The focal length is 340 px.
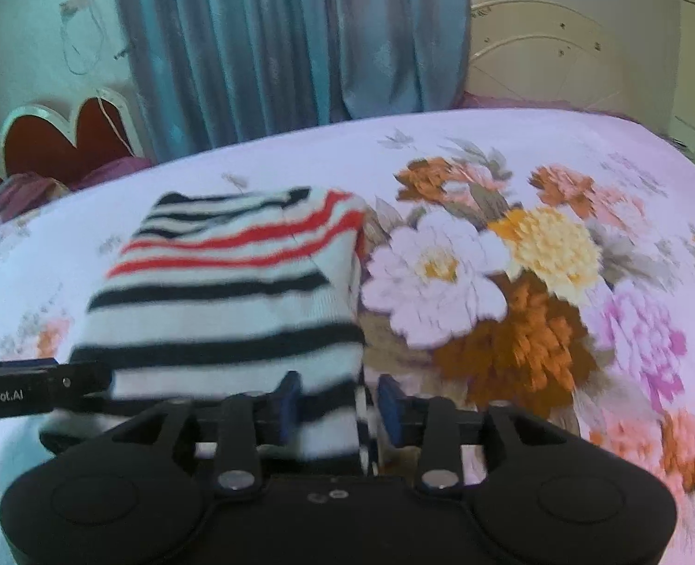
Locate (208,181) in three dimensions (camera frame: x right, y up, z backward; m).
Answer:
(-0.191, 0.141, -0.435)

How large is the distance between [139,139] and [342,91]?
39.52 inches

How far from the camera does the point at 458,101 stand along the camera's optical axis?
132.7cm

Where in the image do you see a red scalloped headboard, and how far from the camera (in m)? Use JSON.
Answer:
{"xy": [69, 131], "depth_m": 1.229}

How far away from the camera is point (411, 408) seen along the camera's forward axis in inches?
3.65

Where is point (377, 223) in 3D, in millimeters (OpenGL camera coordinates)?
(29, 55, -320)

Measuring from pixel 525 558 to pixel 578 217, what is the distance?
0.36m

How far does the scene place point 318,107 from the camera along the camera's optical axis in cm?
136.0

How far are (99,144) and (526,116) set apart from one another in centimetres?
182.3

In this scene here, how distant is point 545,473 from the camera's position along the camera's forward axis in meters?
0.05

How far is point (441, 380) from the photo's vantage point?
0.20 m

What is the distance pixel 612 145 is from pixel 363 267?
49.0cm

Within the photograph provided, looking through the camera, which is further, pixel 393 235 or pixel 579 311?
pixel 393 235

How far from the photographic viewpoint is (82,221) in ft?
1.38

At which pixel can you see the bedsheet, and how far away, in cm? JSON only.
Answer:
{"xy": [556, 136], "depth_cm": 43.1}

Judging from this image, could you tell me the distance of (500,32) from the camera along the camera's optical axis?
1177 millimetres

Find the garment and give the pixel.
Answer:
(236, 299)

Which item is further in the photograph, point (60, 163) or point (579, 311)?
point (60, 163)

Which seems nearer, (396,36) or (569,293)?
(569,293)

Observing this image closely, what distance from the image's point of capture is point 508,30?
116.5 centimetres
